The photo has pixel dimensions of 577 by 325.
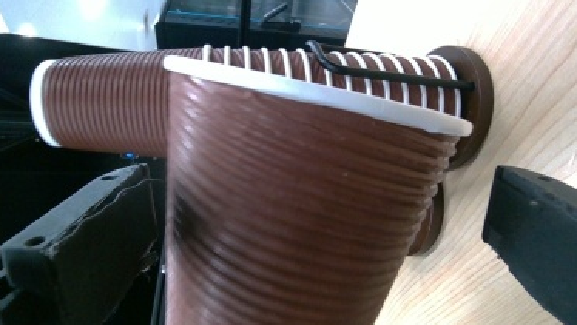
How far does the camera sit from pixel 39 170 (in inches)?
48.11

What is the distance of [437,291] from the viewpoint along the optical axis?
0.988 feet

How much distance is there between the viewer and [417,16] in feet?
1.11

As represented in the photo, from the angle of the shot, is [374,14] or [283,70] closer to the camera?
[283,70]

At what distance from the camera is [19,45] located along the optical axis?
3.922ft

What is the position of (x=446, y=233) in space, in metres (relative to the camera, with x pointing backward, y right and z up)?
(-0.290, 0.137, -0.061)

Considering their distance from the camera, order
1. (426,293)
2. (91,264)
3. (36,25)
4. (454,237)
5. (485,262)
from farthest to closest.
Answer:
(36,25), (426,293), (454,237), (485,262), (91,264)

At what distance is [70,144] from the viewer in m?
0.23

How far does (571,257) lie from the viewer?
0.216ft

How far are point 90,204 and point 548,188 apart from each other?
9.7 cm

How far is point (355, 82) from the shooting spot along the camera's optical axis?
0.23m

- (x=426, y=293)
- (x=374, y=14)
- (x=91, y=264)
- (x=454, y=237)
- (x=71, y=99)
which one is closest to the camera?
(x=91, y=264)

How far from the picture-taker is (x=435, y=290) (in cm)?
30.3

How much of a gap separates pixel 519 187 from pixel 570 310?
2.7 cm

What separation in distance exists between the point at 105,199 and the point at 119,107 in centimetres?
17.2

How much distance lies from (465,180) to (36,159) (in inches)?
56.06

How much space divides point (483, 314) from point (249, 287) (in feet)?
0.77

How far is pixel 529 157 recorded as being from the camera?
8.28 inches

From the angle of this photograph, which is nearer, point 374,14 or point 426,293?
point 426,293

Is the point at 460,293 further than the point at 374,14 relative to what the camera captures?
No

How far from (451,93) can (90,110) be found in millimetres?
251

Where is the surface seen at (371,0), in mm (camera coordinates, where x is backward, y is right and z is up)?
(-453, 113, 222)

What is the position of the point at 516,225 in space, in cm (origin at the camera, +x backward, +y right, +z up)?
(-7.9, 5.4, -1.5)
